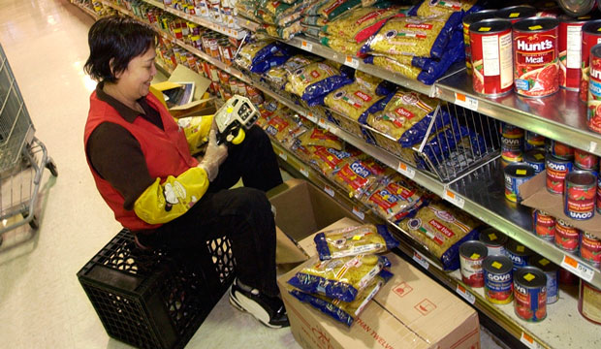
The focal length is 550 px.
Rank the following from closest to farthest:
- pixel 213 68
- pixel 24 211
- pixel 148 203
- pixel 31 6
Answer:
pixel 148 203 → pixel 24 211 → pixel 213 68 → pixel 31 6

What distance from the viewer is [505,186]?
6.24 feet

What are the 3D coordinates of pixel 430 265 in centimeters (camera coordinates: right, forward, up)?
(56, 236, -39)

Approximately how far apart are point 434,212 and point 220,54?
2.31 metres

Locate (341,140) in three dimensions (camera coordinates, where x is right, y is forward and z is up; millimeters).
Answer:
(223, 2971, 186)

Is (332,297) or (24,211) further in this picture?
(24,211)

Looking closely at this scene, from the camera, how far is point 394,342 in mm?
1922

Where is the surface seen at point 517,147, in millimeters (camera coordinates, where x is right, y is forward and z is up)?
(790, 2002, 97)

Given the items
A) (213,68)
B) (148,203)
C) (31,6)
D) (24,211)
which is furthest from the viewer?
(31,6)

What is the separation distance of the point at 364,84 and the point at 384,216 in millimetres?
618

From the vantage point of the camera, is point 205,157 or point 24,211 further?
point 24,211

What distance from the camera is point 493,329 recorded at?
2.24 metres

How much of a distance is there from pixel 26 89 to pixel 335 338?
6247 mm

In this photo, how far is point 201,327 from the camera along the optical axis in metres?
2.64

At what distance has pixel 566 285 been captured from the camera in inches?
81.0

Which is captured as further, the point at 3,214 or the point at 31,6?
the point at 31,6

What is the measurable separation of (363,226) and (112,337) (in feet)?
4.37

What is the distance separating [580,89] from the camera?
5.09 ft

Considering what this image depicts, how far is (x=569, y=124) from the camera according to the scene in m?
1.41

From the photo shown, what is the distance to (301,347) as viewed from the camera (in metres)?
2.40

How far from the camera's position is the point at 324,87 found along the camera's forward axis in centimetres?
268

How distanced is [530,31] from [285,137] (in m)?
1.95

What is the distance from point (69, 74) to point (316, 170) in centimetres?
525
